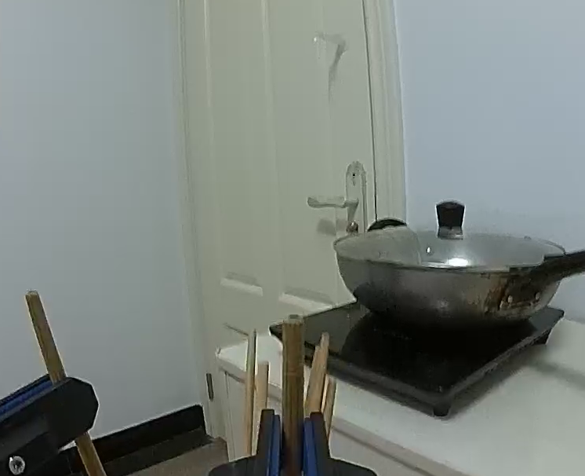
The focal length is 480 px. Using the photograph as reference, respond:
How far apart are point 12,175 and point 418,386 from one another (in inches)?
55.83

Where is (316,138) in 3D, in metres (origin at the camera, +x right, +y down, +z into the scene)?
(0.057, -0.241, 1.160)

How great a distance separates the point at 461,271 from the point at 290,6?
0.95 meters

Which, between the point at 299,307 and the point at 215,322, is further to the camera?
the point at 215,322

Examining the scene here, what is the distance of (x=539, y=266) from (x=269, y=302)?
102.1 cm

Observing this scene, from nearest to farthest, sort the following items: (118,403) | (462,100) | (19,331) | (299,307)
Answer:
(462,100) < (299,307) < (19,331) < (118,403)

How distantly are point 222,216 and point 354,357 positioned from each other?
106.5 cm

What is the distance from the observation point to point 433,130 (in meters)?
0.91

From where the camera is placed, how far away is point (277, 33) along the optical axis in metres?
1.22

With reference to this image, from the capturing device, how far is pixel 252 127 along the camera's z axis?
4.449ft

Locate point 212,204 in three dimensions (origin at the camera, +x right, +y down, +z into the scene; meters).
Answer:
(-0.262, -0.112, 1.582)

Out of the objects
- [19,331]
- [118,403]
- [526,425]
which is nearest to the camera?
[526,425]

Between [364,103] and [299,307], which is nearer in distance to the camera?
[364,103]

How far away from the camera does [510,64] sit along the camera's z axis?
757mm

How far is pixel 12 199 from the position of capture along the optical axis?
4.514ft

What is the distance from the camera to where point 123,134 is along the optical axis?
1.59m

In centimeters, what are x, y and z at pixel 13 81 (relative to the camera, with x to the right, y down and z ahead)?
(-89.5, -54.1, 134.2)

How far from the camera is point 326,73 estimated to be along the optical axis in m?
1.10

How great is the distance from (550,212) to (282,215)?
72.6cm

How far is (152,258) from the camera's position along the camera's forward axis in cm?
168.5

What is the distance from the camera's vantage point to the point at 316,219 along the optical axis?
1.20 m

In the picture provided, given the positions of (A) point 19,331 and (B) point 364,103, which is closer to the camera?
(B) point 364,103

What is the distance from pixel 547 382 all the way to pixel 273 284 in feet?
3.10
